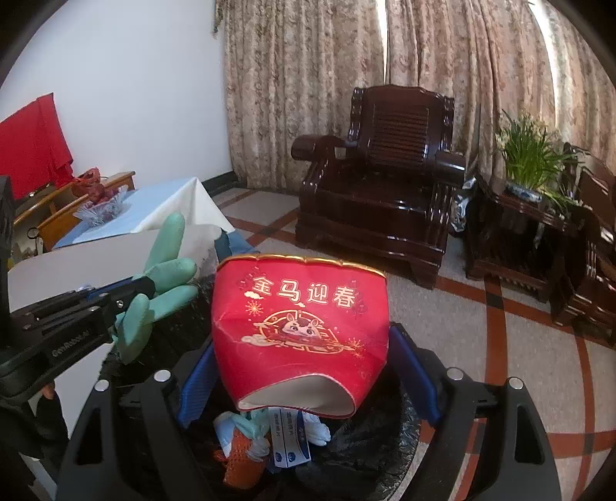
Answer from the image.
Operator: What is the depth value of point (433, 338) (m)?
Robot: 0.809 m.
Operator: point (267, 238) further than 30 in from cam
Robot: Yes.
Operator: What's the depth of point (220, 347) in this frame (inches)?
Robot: 3.5 in.
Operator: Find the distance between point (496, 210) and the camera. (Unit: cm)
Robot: 85.9 cm.
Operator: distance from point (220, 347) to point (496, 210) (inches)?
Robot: 49.5 in.
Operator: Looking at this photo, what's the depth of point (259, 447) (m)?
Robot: 0.278 m.
